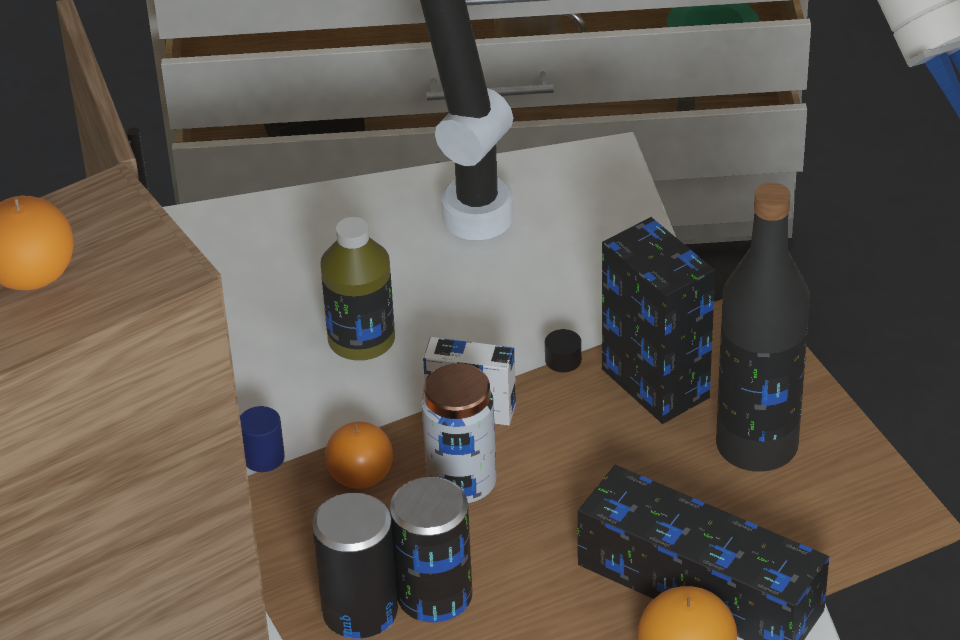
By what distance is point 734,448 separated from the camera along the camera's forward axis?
7.792ft

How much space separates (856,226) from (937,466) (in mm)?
464

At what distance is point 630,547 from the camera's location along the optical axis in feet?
7.379

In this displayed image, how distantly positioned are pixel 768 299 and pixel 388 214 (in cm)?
54.3

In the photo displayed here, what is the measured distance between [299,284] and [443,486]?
1.437ft

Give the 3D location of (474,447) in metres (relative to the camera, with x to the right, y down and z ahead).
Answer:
(-0.005, 0.113, 2.313)

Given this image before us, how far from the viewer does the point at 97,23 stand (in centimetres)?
403.5

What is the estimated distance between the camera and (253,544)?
216.5 cm

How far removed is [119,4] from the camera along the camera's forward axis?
13.349ft

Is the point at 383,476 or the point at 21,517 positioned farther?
the point at 383,476

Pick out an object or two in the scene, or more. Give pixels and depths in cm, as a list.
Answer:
- bottle (357, 293): 244.7 cm
- can (355, 565): 218.4 cm

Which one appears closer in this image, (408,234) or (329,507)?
(329,507)

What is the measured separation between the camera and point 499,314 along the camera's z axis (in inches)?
100.32

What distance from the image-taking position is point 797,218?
3655mm

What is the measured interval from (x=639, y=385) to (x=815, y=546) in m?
0.236

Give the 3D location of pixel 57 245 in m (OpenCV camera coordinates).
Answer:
(-0.311, -0.055, 1.925)

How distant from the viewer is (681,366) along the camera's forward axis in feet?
7.859

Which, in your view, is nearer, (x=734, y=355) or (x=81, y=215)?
(x=81, y=215)
